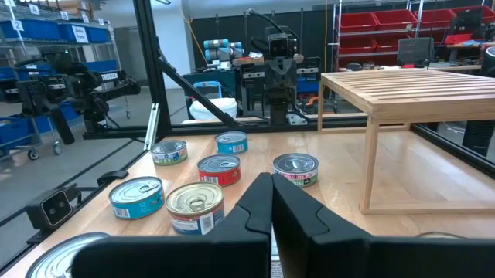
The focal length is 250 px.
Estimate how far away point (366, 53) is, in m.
4.356
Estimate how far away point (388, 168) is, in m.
0.496
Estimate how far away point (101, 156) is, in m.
3.058
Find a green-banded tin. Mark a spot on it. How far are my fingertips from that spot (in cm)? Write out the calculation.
Where the fingertips would meet: pixel (273, 182), depth ~ 10.9 cm
Green-banded tin: pixel (296, 165), depth ~ 46.9 cm
Forward = object depth - fingertip depth = 46.9 - 10.9 = 36.0 cm
Right of the fingertips ~ 7.7 cm
Down from the fingertips ~ 2.9 cm
Distance = sqrt(forward**2 + right**2 + down**2) = sqrt(36.0**2 + 7.7**2 + 2.9**2) = 36.9 cm
